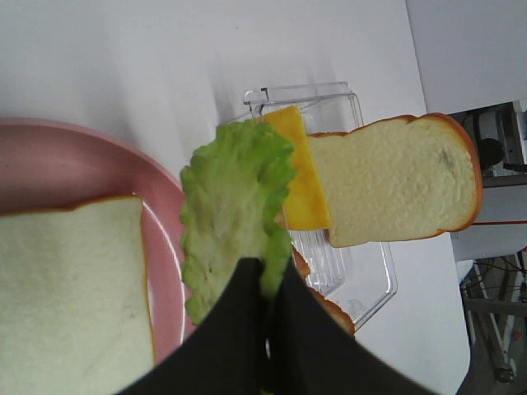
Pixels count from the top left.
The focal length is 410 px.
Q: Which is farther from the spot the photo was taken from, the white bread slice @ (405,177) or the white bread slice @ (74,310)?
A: The white bread slice @ (405,177)
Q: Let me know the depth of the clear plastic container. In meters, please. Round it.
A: 0.42 meters
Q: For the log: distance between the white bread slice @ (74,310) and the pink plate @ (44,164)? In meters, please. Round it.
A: 0.07 meters
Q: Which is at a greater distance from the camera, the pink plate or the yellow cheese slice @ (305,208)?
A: The yellow cheese slice
